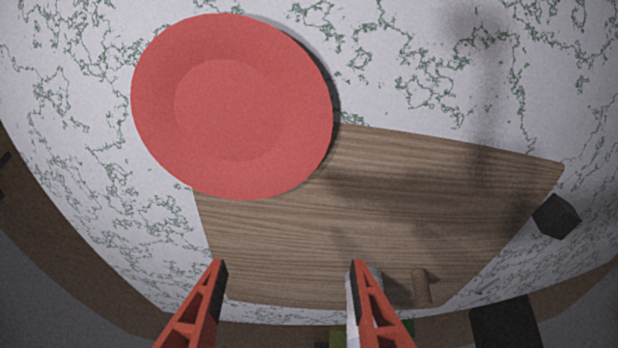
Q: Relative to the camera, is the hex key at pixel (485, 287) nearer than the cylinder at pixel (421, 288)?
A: Nope.
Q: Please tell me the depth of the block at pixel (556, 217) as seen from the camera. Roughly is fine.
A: Roughly 0.26 m.
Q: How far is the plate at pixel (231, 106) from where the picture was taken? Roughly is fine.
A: Roughly 0.22 m.
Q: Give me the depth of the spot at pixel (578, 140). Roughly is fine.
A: Roughly 0.22 m.
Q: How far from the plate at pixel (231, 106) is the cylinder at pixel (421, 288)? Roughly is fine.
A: Roughly 0.36 m.
